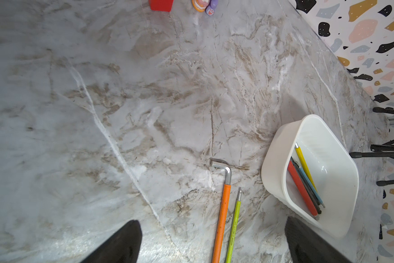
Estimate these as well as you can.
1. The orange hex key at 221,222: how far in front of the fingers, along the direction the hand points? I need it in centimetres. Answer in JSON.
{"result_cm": 10.1}
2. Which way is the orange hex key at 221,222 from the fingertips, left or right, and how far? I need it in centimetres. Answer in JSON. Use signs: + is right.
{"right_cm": 1.3}
